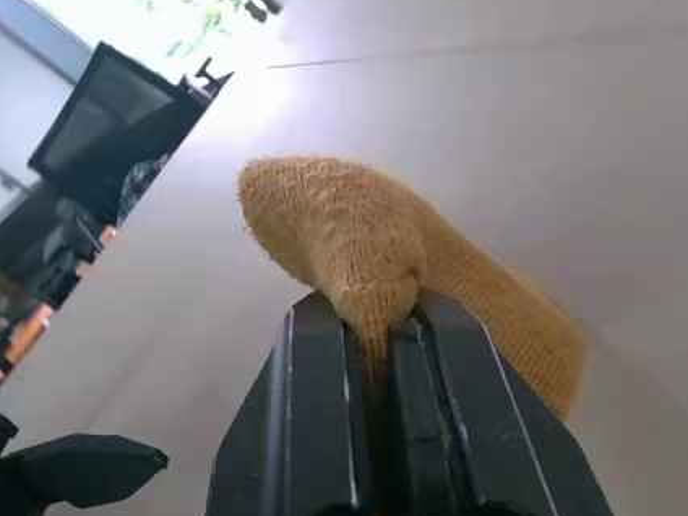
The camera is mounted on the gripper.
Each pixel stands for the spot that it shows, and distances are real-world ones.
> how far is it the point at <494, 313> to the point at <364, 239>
Roughly 42 mm.
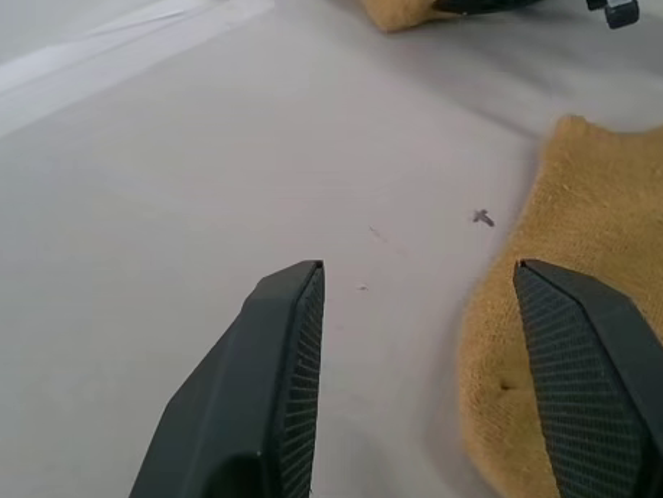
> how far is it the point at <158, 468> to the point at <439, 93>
Roughly 218 mm.
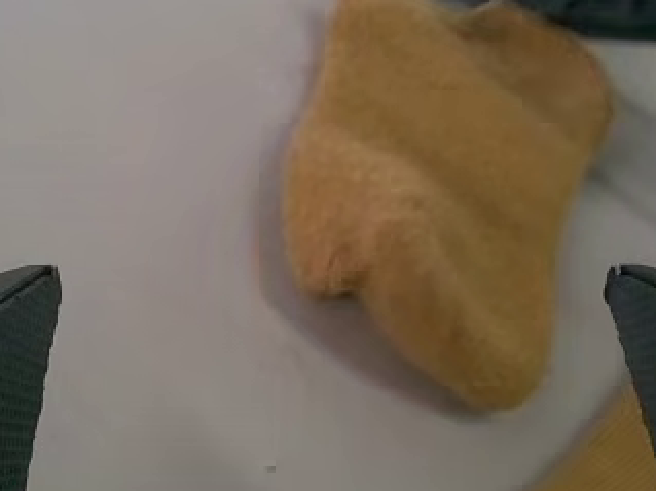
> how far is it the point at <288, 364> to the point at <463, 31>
Roughly 136 mm.
